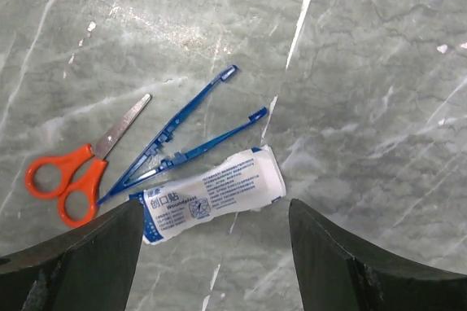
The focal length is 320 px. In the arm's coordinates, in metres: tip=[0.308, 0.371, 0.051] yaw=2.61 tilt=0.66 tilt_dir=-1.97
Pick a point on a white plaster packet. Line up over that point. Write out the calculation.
White plaster packet: at (212, 192)
Going straight down, the gripper lands at: (222, 190)
Error right in the picture ≈ -0.005 m
Error up in the picture ≈ -0.001 m
Picture right, in the arm's axes = (cos(yaw), sin(yaw)) = (cos(2.61), sin(2.61)) = (-0.862, 0.507)
Picture up, in the arm's axes = (-sin(yaw), cos(yaw)) = (-0.507, -0.862)
Move = error right · picture right + error up · picture up = -0.005 · (-0.862, 0.507) + (-0.001) · (-0.507, -0.862) = (0.005, -0.002) m
Goal = tip + move = (0.308, 0.371) + (0.005, -0.002) = (0.313, 0.369) m
Length of the move = √(0.005² + (-0.002)²) = 0.005 m
Lined up before the move (within 0.02 m)? 0.005 < 0.02, so yes
